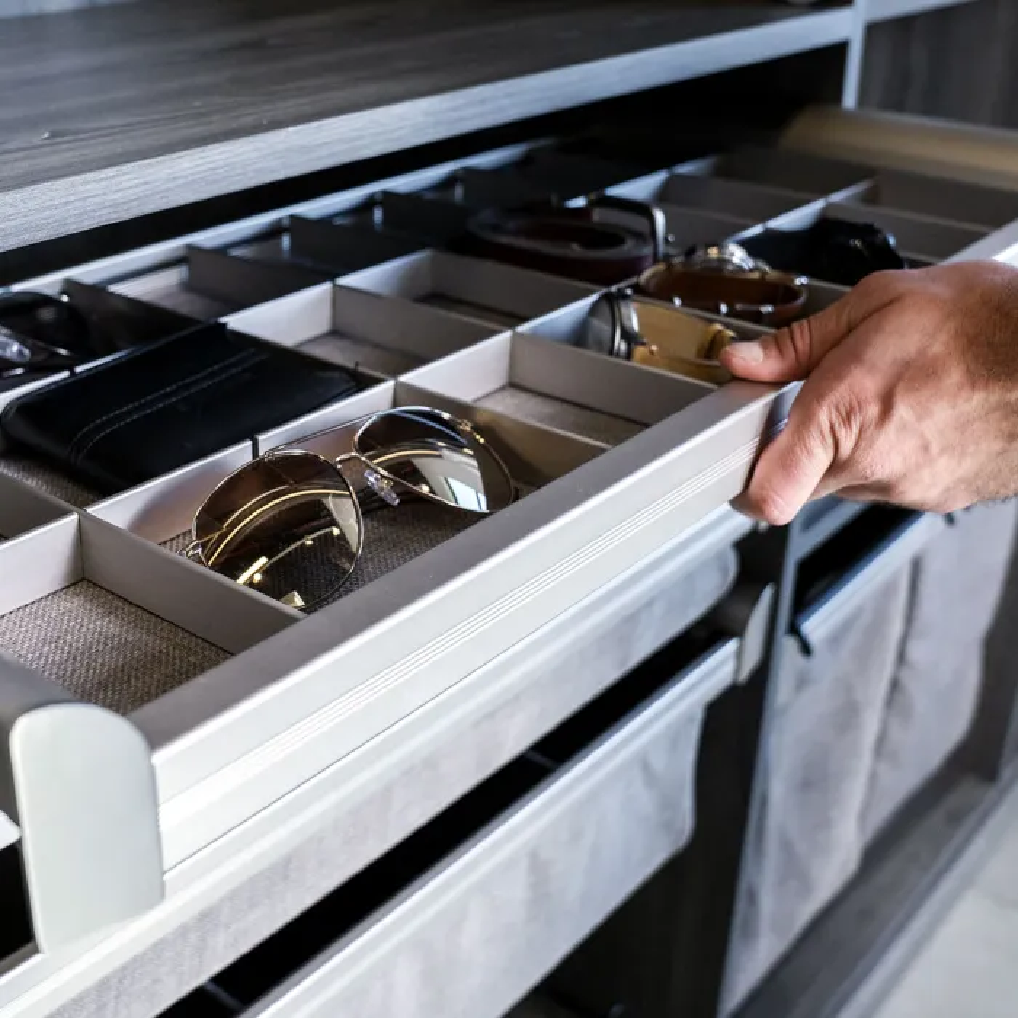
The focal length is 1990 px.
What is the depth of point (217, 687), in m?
0.620
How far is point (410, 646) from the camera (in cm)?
65.8
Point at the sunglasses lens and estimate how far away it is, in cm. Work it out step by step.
Pixel: (282, 528)
Edges: (197, 518), (359, 537)
Size in pixels = √((359 − 197)² + (537 − 518)²) = 163 px
Real size ≈ 6.1 cm
Distance from the camera = focal length × real size ÷ size in pixels = 1990 × 6.1 ÷ 163 = 74.5 cm
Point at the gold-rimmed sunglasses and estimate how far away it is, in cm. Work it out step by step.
Pixel: (326, 508)
Edges: (189, 557), (489, 444)
Size in pixels = √((489 − 189)² + (557 − 444)²) = 321 px
Real size ≈ 12.0 cm
Distance from the camera = focal length × real size ÷ size in pixels = 1990 × 12.0 ÷ 321 = 74.4 cm
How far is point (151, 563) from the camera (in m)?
0.696
